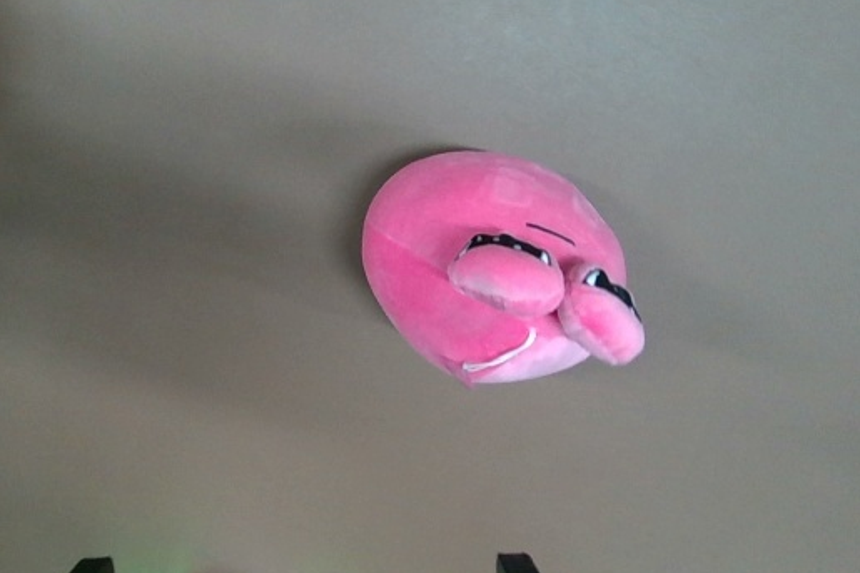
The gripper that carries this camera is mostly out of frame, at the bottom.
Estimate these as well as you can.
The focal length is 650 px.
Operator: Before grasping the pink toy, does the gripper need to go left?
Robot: Nope.
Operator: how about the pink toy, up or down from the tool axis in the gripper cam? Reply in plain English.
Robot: In the wrist camera image, pointing straight at the pink toy requires the gripper to move up.
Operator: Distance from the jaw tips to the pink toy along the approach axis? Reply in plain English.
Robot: Counting only the direction the gripper points, the pink toy is ahead of the jaw tips by 17.1 centimeters.
